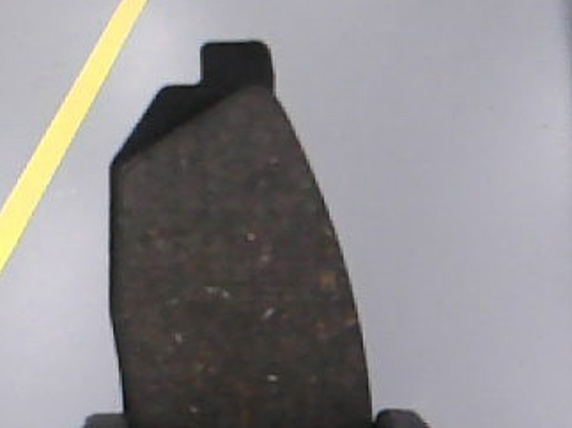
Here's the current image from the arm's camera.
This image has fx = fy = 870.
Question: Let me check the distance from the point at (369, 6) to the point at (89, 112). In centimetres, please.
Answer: 76.2 centimetres

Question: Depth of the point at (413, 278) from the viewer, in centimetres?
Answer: 150.6 centimetres

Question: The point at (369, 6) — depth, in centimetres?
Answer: 212.9 centimetres

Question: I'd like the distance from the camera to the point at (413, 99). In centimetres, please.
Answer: 187.2 centimetres

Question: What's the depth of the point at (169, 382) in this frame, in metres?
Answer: 0.122 metres

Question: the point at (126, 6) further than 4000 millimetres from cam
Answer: Nope

